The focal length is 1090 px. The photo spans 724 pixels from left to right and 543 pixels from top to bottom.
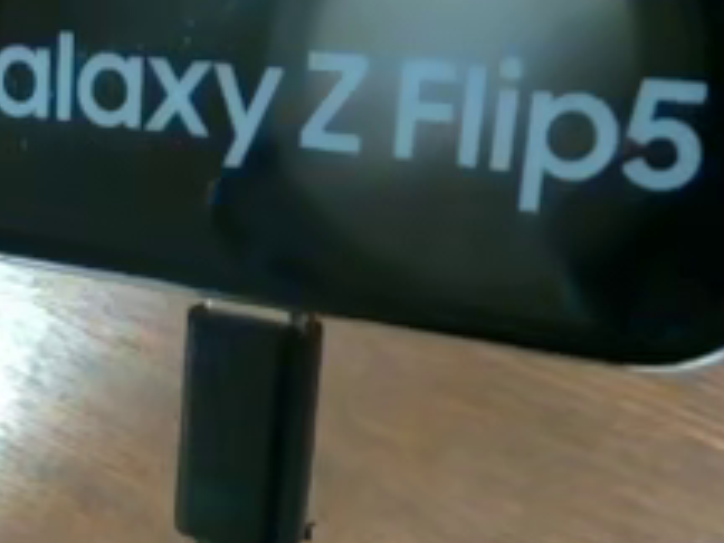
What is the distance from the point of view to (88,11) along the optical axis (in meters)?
0.077

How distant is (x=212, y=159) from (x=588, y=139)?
26 millimetres

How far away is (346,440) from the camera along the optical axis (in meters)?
0.295

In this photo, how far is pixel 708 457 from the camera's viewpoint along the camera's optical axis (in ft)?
0.871

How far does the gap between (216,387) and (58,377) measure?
0.251 m

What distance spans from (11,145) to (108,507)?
0.262 metres

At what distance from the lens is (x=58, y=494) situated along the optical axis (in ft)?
1.086

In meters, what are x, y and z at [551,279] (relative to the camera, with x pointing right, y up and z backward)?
(0.012, -0.001, -0.071)

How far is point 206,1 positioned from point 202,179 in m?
0.012

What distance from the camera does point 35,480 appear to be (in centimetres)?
33.3

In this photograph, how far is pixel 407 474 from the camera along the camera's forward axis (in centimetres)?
29.1

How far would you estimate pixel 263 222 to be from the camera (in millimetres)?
77

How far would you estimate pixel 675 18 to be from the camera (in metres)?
0.067

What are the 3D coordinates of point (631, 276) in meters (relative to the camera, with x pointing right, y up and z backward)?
(0.016, 0.000, -0.070)

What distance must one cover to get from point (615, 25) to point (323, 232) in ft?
0.075

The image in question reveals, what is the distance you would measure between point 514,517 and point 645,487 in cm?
3.3

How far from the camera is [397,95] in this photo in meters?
0.073

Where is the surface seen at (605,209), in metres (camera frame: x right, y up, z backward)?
(0.015, 0.004, -0.070)
